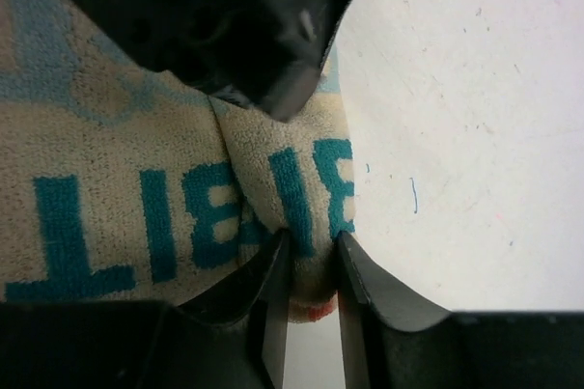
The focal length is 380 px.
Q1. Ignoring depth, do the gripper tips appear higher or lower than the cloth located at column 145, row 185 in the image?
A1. lower

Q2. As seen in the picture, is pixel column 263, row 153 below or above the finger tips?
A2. above

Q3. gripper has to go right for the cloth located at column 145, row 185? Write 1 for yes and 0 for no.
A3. 0

